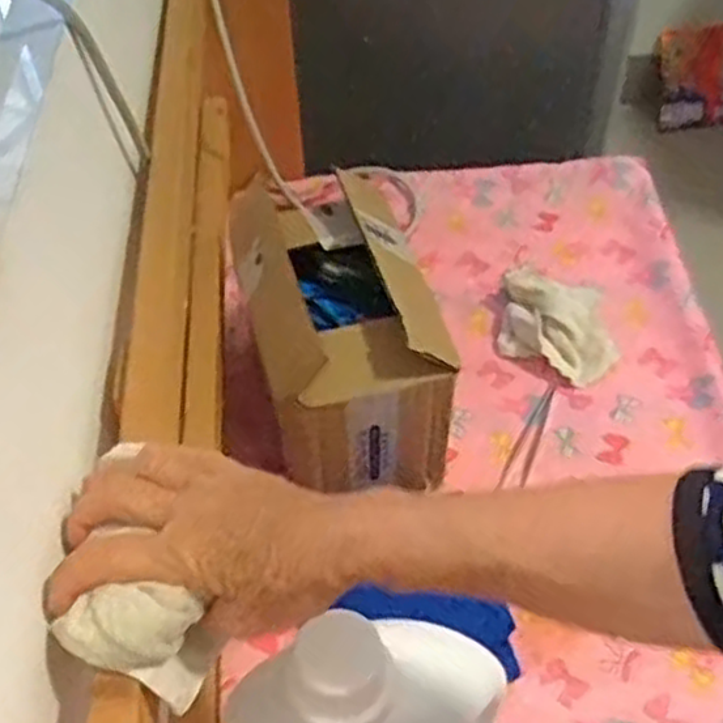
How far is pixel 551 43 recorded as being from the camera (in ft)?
4.013

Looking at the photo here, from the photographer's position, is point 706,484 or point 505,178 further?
point 505,178

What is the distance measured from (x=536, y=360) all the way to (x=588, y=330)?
0.059 meters

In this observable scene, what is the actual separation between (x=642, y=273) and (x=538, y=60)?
1.387 ft

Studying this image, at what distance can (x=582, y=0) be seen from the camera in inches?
44.16

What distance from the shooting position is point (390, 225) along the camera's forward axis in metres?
0.776

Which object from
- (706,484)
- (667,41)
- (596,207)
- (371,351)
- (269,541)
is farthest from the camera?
(667,41)

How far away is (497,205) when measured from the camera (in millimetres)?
1046

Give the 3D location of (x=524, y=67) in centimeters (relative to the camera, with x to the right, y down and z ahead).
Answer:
(22.5, -40.5, 129.1)

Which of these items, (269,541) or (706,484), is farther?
(269,541)

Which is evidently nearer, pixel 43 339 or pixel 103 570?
pixel 103 570

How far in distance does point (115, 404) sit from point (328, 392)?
0.716 ft

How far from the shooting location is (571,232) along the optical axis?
3.362ft

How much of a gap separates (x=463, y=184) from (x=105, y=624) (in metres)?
0.776

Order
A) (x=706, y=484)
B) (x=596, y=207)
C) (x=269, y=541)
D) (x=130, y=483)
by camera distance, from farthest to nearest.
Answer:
(x=596, y=207)
(x=130, y=483)
(x=269, y=541)
(x=706, y=484)

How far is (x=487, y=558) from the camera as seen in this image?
34.8 centimetres

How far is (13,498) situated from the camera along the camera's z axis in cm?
73.5

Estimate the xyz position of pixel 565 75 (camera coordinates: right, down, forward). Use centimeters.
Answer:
(27.5, -38.6, 126.5)

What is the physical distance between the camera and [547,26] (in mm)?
1202

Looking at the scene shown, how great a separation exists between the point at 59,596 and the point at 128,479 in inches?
2.41

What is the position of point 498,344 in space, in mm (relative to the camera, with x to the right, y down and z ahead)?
(137, -16, 915)

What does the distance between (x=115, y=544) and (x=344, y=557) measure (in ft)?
0.350

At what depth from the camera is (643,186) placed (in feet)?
3.423
